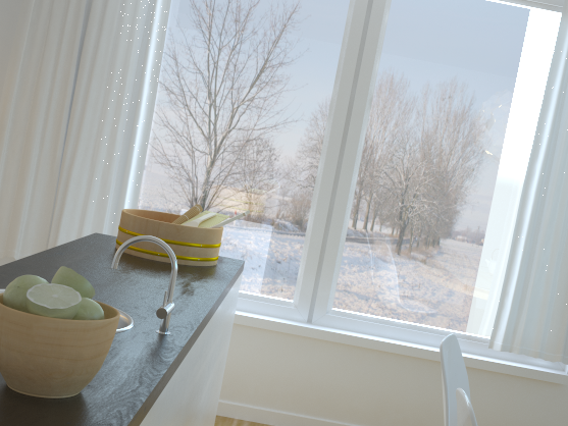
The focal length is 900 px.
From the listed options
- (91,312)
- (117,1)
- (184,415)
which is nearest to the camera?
(91,312)

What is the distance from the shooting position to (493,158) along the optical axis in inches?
183

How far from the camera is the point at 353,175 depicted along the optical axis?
4.67 meters

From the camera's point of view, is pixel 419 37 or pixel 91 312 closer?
pixel 91 312

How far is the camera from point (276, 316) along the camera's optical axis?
4.72 m

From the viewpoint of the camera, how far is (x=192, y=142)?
4708 millimetres

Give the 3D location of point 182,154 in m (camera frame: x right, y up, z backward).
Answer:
(-0.53, 0.30, -4.71)

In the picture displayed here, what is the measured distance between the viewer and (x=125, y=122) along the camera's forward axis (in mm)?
4582

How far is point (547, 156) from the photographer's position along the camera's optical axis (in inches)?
176

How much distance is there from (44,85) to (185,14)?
2.59ft

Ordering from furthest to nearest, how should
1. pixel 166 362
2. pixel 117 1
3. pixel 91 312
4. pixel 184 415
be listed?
pixel 117 1, pixel 184 415, pixel 166 362, pixel 91 312

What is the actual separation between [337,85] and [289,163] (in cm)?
48

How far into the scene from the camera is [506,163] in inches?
183

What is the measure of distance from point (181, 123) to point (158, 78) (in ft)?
0.87

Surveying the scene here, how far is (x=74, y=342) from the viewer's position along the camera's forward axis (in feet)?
4.78

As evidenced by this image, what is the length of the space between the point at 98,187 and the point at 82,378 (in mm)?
3137

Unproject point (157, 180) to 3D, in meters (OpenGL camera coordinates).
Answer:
(-0.65, 0.17, -4.73)

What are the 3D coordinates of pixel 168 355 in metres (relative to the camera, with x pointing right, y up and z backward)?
(-0.24, -0.30, -1.91)

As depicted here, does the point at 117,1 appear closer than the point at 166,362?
No

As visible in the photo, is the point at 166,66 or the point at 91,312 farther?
the point at 166,66

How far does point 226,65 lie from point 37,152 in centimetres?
104

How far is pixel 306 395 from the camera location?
15.3ft

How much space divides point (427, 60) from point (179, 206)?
1.49 meters
